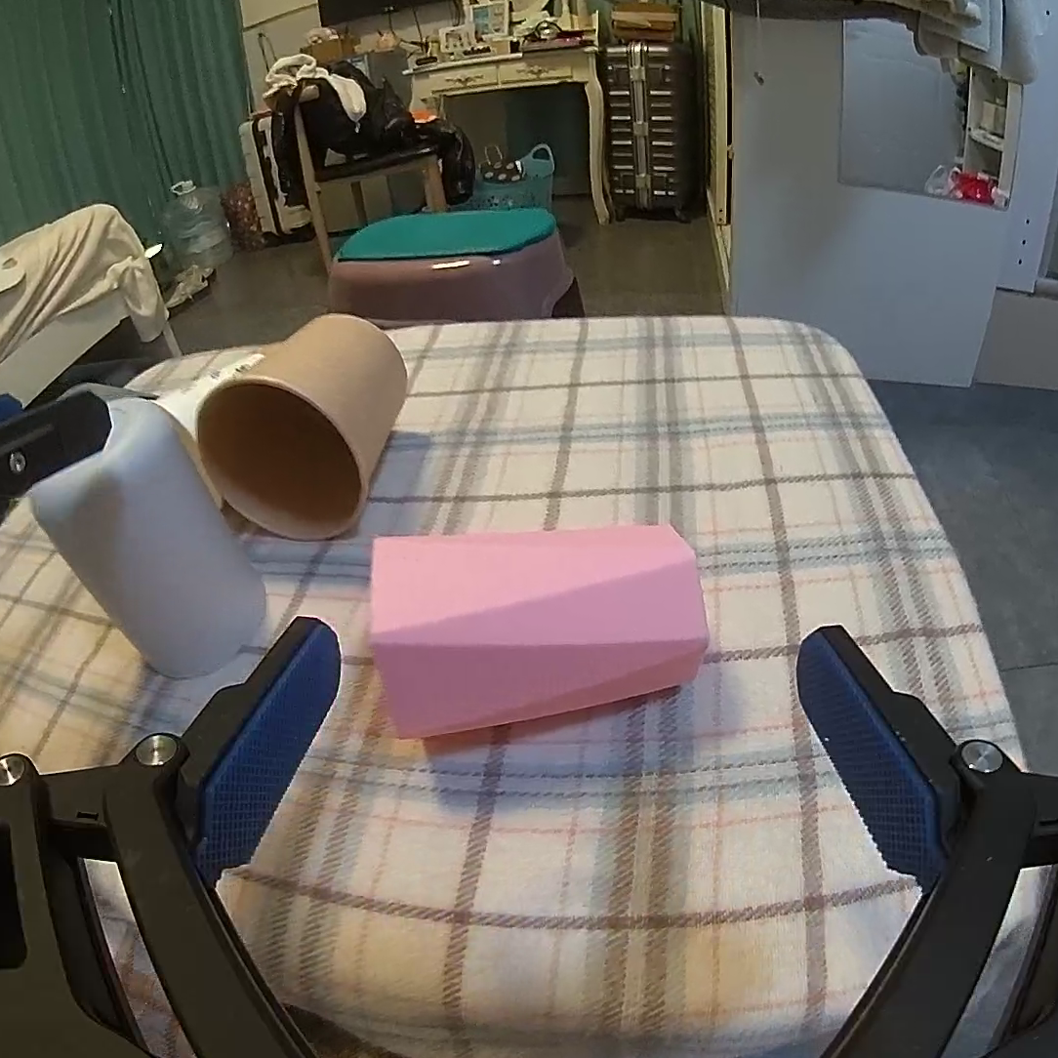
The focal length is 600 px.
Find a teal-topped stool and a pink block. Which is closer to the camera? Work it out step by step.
Teal-topped stool: at (498, 263), depth ≈ 69.6 cm
Pink block: at (486, 629), depth ≈ 15.6 cm
Compare the depths: 15.6 < 69.6
Closer to the camera: pink block
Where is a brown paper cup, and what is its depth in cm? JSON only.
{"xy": [291, 439], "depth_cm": 30.6}
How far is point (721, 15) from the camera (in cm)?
141.4
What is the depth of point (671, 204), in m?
2.149
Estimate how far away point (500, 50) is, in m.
1.903
